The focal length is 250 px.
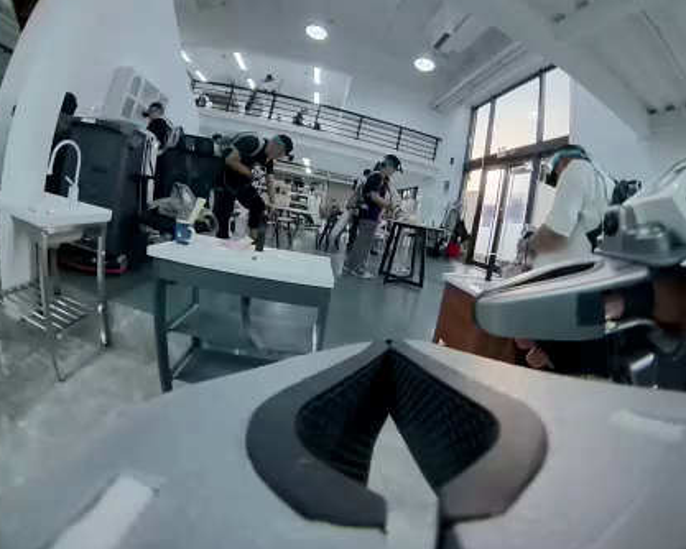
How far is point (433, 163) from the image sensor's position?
608.0cm

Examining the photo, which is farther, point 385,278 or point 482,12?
point 385,278

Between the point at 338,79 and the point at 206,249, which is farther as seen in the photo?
the point at 338,79

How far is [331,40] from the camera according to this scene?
4.79 m

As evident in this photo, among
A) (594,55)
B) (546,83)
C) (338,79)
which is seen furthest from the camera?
(338,79)

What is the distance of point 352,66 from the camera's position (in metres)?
5.26

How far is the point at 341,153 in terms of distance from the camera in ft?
20.52

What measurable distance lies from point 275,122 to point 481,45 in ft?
18.46

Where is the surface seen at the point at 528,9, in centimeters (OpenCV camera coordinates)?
(127.8, -189.8, 81.7)

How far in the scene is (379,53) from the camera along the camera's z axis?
4963mm

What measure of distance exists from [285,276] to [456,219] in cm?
551.6

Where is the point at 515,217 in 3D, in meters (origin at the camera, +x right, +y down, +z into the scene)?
(3.339, -1.003, 3.996)

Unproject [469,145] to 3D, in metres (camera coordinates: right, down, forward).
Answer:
(3.336, -3.408, 5.440)

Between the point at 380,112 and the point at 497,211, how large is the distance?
4.29m

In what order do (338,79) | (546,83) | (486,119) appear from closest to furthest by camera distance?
(546,83)
(486,119)
(338,79)

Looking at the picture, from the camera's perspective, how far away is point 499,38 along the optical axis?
309.6 cm

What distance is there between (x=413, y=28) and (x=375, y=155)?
11.314 feet

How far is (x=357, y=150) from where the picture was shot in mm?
6209

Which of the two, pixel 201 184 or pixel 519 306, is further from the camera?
pixel 201 184

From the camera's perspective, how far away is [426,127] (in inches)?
238.70

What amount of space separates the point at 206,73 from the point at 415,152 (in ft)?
22.86

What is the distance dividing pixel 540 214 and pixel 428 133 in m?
4.29

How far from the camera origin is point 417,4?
3.14 metres
